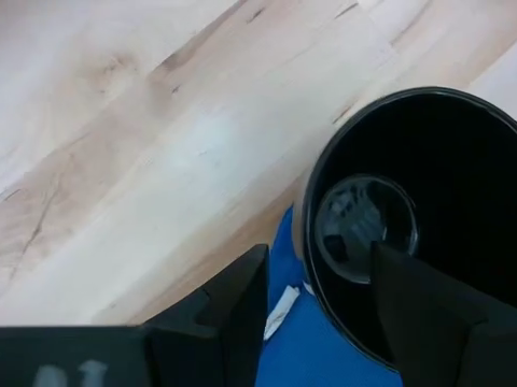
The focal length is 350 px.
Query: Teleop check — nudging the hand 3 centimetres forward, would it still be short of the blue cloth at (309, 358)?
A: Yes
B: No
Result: A
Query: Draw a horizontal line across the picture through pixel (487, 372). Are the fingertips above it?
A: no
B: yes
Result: B
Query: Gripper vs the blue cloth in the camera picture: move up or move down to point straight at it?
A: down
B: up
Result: A
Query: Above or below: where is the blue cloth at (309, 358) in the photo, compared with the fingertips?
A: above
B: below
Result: B
